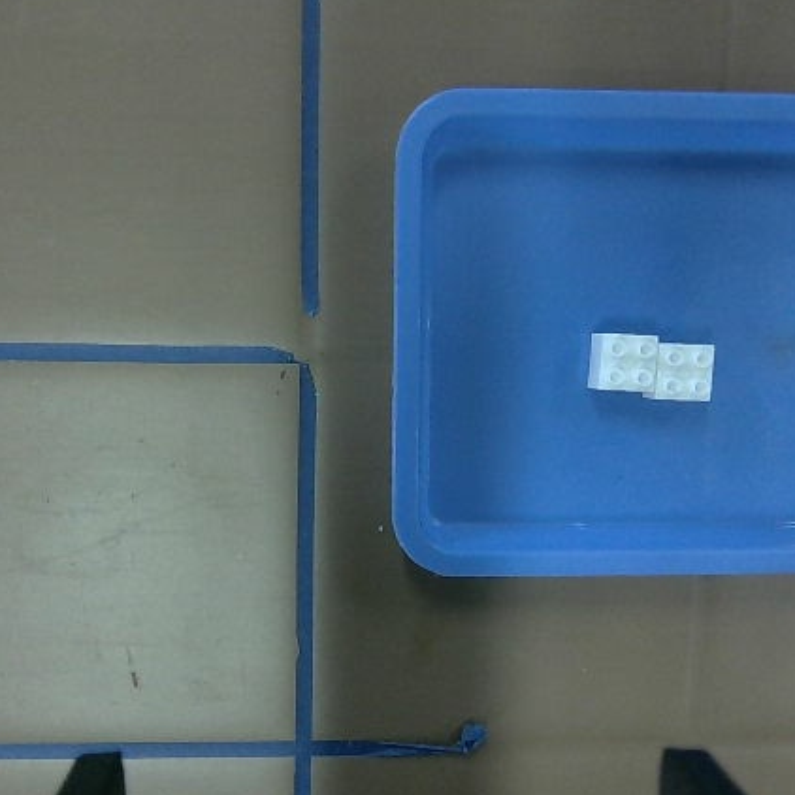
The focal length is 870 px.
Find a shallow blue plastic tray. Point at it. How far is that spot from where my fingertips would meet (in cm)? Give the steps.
Where the fingertips would meet: at (396, 759), depth ≈ 16.0 cm
Shallow blue plastic tray: at (748, 225), depth ≈ 50.8 cm
Forward = object depth - fingertip depth = 50.8 - 16.0 = 34.8 cm
Right of the fingertips ≈ 23.2 cm
Down from the fingertips ≈ -18.6 cm
Straight-line distance = √(forward² + right² + down²) = √(34.8² + 23.2² + (-18.6)²) = 45.8 cm
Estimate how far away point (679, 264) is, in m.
0.509
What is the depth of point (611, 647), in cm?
53.6
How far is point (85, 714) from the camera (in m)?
0.527
